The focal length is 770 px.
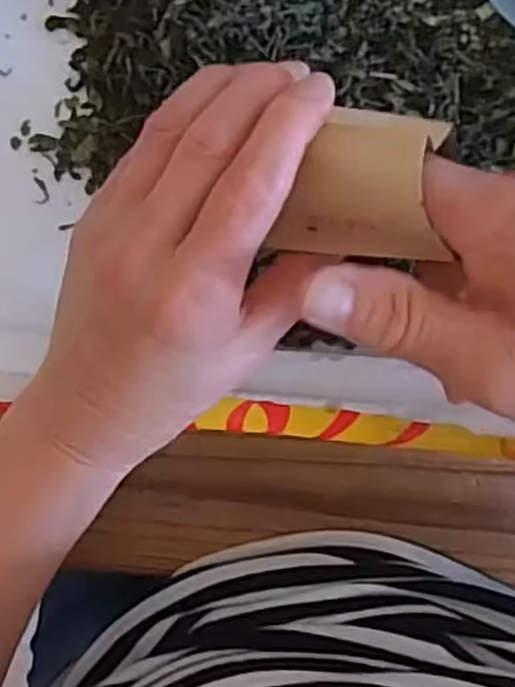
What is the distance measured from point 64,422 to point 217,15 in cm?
16.6

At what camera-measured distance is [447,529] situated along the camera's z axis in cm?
35.4

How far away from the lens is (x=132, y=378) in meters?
0.24

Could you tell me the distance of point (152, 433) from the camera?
0.866 feet

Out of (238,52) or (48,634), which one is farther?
(48,634)

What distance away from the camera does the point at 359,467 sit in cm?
35.3

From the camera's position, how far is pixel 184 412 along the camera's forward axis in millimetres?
264

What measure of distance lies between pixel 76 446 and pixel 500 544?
19.7cm

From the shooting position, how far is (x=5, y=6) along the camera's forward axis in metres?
0.33

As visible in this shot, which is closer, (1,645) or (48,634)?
(1,645)

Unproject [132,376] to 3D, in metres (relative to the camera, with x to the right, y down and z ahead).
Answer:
(-0.040, 0.010, 0.241)

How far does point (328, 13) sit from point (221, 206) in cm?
14.3

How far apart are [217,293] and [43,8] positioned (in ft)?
0.62

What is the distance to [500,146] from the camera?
0.31 meters

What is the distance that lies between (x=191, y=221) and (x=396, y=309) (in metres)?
0.06

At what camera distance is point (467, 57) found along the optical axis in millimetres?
321

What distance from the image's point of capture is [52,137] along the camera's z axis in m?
0.33

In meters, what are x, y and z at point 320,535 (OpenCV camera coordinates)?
(0.025, 0.081, 0.349)

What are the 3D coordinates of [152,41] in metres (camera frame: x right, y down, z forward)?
(-0.043, -0.124, 0.298)

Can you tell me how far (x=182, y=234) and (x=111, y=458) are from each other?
86 millimetres
